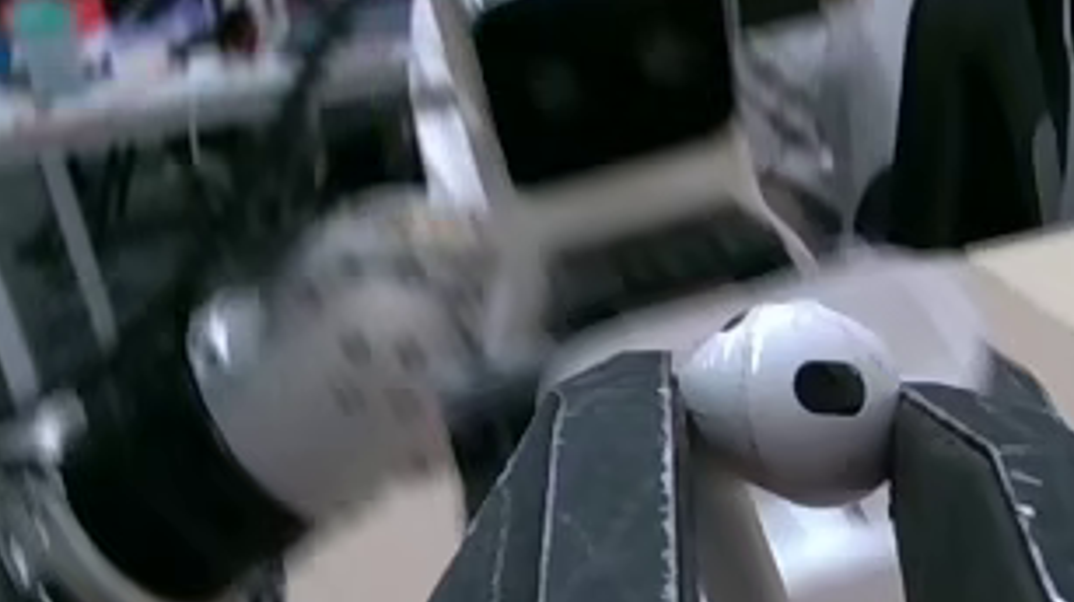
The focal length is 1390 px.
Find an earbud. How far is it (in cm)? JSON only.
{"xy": [795, 386], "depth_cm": 9.8}
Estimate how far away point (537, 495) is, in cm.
7.5
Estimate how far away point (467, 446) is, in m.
0.21
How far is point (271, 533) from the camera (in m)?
0.31
